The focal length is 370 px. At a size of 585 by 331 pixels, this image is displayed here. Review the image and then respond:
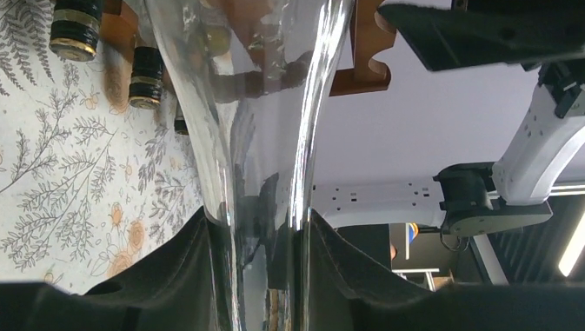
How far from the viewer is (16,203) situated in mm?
221

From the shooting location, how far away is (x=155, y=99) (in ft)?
1.103

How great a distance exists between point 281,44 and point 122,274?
0.071m

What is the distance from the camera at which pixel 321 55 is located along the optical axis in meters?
0.109

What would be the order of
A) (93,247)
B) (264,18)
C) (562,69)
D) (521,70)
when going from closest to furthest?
(264,18)
(93,247)
(562,69)
(521,70)

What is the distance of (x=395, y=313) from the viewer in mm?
45

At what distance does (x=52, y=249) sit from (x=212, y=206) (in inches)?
7.83

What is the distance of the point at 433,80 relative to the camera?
2.650 ft

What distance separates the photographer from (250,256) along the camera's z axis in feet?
0.380

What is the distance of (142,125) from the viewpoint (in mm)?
387

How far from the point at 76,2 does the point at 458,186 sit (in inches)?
20.49

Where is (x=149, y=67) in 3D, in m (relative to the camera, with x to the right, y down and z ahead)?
(-0.131, -0.090, 0.333)

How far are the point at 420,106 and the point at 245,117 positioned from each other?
0.815 m

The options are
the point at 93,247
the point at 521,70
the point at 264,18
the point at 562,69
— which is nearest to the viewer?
the point at 264,18

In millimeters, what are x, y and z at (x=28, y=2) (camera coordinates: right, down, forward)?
(-183, -113, 244)

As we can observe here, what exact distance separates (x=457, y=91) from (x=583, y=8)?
0.623 metres

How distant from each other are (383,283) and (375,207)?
0.506 metres

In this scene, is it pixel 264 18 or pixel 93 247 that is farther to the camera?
pixel 93 247

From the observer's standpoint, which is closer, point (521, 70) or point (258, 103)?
point (258, 103)

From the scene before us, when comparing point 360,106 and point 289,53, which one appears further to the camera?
point 360,106

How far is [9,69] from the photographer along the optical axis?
8.79 inches

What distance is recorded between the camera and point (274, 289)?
0.391 ft

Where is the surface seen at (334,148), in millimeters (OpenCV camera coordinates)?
(101, -41, 933)
